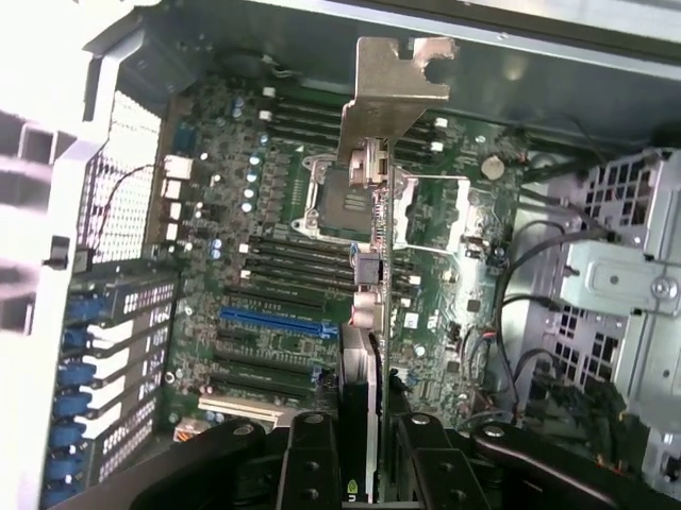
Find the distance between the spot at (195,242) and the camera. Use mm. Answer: approximately 370 mm
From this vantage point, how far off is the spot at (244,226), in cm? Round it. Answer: approximately 37 cm
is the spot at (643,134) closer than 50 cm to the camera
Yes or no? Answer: yes
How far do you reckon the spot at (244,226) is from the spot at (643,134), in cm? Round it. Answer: approximately 34 cm
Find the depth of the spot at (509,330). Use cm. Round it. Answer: approximately 39 cm
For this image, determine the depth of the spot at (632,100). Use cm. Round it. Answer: approximately 27 cm
